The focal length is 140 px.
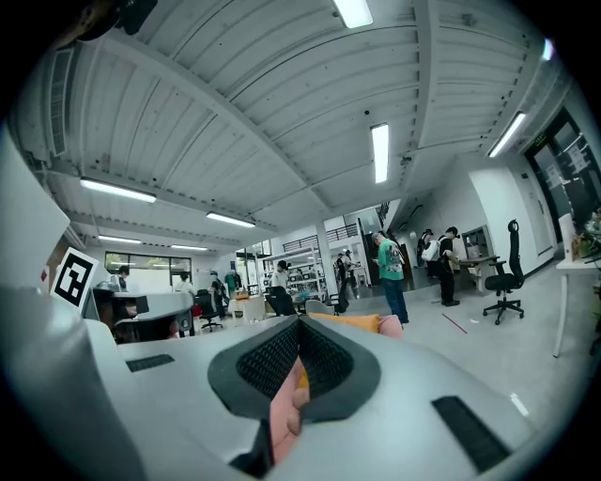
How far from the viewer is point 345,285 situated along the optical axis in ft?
8.67

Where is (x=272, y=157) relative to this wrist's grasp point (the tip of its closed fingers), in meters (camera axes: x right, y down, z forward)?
(-0.364, -1.169, 1.543)

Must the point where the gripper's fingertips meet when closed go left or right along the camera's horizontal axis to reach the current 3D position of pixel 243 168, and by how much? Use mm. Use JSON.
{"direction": "left", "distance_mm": 890}

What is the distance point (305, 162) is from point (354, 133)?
2.809ft

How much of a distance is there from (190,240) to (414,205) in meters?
7.53

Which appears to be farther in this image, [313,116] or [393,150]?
[393,150]

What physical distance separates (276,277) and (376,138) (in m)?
2.81

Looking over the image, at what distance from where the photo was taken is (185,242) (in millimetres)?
3906

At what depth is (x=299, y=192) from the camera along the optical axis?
8.951 feet

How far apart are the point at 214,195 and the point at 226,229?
1.78m

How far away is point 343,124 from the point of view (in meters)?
1.46

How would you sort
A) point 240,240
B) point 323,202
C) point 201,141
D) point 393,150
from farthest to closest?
point 240,240 > point 323,202 > point 393,150 > point 201,141

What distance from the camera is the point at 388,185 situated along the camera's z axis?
3040 millimetres

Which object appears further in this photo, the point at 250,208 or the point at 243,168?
the point at 250,208

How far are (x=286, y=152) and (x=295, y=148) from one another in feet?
0.44

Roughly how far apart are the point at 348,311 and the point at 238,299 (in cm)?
291.5

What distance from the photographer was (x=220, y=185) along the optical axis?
219.7 cm

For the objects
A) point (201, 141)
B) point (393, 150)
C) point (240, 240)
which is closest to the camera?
point (201, 141)

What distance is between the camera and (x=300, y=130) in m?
1.50

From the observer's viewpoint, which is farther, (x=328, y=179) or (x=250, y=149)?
(x=328, y=179)

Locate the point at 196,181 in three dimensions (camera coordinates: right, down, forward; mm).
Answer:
(-1735, -1027, 1931)

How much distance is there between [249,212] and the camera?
3381 millimetres

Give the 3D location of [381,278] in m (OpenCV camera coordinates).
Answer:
(1.273, 0.553, 2.049)

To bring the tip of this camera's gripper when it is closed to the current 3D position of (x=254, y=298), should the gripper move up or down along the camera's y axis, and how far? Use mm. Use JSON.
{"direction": "down", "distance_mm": 1466}

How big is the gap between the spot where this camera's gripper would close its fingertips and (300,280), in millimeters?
3660

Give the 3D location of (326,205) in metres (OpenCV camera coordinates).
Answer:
(0.609, -0.945, 3.389)

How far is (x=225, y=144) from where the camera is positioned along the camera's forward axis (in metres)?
1.47
